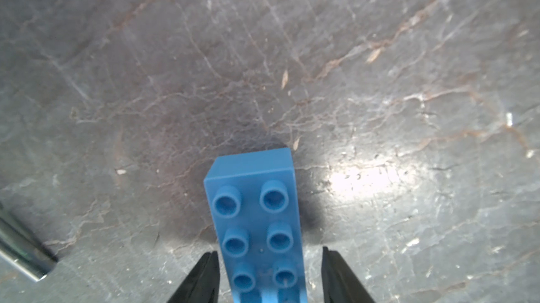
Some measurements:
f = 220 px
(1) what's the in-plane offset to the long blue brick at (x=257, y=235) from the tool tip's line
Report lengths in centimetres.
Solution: left by 0.3 centimeters, up by 2.4 centimeters
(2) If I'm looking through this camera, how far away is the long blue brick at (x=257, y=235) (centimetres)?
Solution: 8.0 centimeters
